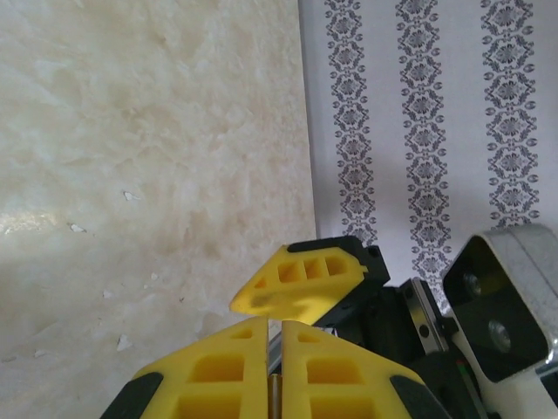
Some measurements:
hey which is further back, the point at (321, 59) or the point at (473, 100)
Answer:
The point at (321, 59).
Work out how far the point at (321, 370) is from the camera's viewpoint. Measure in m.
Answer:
0.073 metres.
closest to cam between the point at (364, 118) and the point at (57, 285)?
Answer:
The point at (57, 285).
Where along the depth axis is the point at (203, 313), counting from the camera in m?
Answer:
0.354 metres.
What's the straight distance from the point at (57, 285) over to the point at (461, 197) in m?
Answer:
0.625 metres.
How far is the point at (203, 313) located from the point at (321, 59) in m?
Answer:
0.567 metres.
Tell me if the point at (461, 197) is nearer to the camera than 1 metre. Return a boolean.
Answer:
True
